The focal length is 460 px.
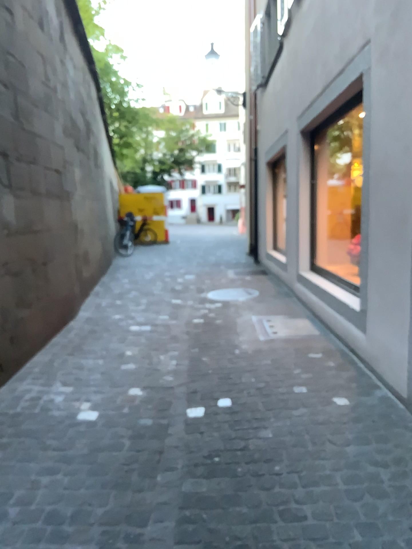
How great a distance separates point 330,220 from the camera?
4.64m

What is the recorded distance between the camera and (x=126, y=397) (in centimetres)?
300

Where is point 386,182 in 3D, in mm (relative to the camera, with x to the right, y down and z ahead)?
(1105, -526, 2834)

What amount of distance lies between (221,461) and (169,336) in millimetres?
2148

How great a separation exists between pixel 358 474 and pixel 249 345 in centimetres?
195

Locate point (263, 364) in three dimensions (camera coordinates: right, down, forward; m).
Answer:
(0.44, 0.72, 3.47)

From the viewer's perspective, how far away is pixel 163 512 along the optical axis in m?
1.89

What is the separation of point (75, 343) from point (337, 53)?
325cm

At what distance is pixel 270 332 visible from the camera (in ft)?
14.1

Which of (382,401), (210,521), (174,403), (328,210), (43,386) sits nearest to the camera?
(210,521)

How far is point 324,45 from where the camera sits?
415cm

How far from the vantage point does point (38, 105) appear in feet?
14.5

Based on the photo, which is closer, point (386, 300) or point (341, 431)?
point (341, 431)

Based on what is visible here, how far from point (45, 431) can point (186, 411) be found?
0.80 metres

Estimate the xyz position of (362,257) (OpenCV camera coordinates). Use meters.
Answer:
(1.07, -0.08, 3.14)

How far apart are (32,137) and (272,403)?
308cm

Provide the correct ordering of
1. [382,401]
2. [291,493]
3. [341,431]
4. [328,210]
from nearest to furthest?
[291,493], [341,431], [382,401], [328,210]

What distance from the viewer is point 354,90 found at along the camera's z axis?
3.51 metres

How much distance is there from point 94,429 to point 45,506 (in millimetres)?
658

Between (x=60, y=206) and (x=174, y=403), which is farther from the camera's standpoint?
(x=60, y=206)

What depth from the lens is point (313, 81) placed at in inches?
181

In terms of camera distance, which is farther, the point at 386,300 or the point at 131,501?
the point at 386,300

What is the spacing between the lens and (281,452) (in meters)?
2.26
